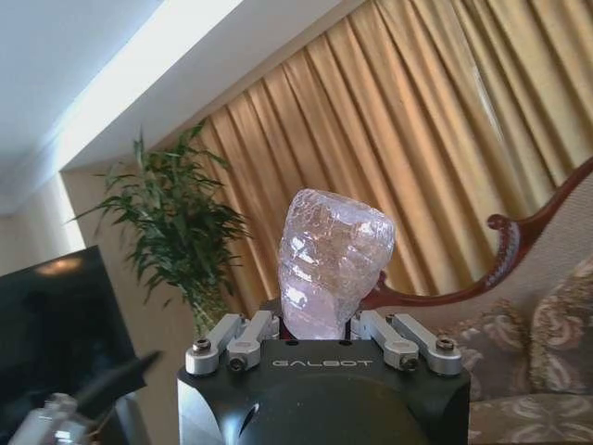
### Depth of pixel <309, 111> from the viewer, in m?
About 2.40 m

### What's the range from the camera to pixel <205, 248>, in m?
About 2.02 m

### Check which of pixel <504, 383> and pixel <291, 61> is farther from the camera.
Pixel <291, 61>

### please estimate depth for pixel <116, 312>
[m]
About 2.27 m

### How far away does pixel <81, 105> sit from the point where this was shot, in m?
About 2.29 m

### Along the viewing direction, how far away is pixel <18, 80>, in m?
About 1.93 m

